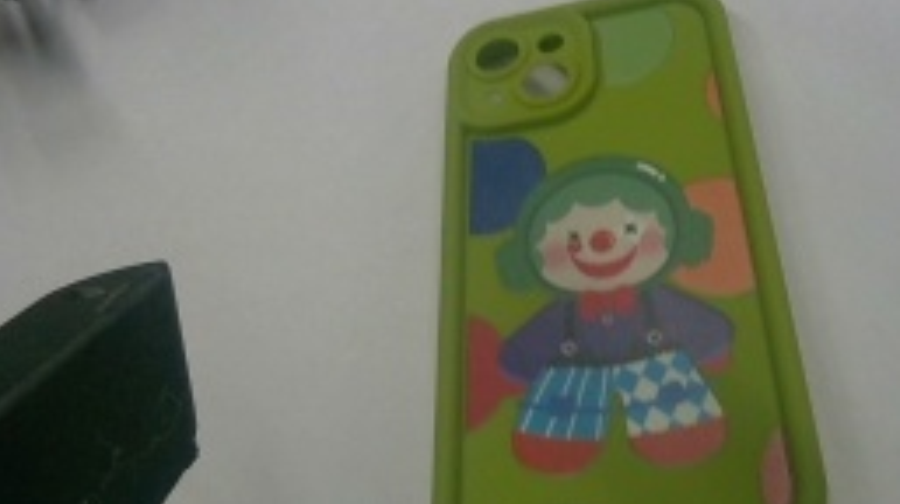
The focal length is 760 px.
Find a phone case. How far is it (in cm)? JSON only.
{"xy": [628, 449], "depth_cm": 14.9}
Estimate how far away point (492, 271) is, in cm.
17.7
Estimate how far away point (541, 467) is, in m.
0.152
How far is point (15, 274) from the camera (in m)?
0.236
